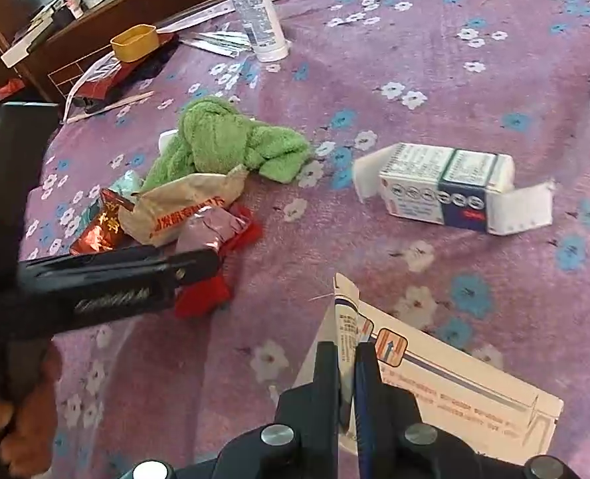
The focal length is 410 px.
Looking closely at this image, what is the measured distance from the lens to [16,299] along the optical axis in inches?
5.39

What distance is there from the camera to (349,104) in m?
0.352

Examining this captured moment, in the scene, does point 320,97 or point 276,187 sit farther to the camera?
point 320,97

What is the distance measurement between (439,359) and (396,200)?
13.8cm

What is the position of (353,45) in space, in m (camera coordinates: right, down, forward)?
(0.061, -0.218, 0.419)

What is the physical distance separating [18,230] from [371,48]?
0.381 m

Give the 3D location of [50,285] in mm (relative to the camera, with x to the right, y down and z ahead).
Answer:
(-104, 18, 149)

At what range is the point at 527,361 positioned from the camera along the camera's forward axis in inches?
7.10

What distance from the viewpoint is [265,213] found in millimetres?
304

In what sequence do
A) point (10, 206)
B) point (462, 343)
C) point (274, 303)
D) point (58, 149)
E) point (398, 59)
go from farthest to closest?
point (58, 149) → point (398, 59) → point (274, 303) → point (462, 343) → point (10, 206)

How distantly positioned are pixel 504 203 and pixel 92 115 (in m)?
0.596

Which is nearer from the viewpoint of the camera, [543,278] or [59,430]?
[543,278]

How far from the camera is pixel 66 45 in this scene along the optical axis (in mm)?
999

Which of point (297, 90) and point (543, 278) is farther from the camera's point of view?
point (297, 90)

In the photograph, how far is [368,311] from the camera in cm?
13.3

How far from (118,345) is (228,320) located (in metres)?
0.101

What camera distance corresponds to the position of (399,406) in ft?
0.295

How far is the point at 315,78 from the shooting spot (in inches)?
15.68

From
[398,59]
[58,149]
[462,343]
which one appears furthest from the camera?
[58,149]

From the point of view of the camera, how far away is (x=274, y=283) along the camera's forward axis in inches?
10.45

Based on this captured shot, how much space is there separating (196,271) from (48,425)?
12.4cm

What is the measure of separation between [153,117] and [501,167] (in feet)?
1.379

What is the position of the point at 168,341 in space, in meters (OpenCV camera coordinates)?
(-0.089, 0.070, 0.270)
